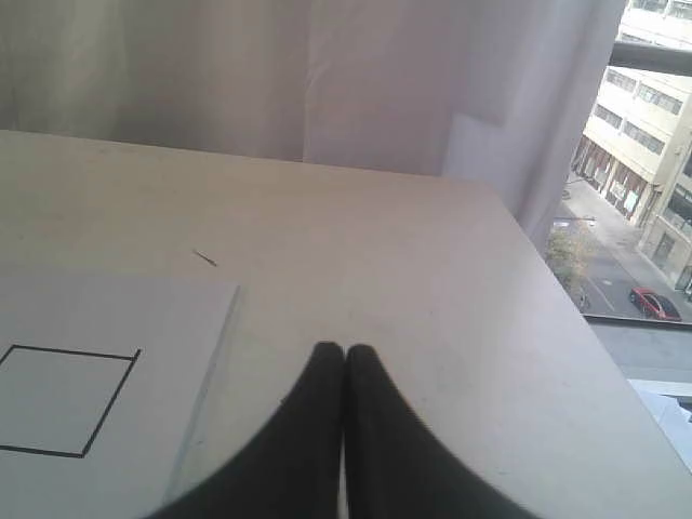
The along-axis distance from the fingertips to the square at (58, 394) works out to 17.9 cm.
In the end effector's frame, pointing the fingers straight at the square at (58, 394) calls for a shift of 17.5 cm to the left and 13.6 cm down.
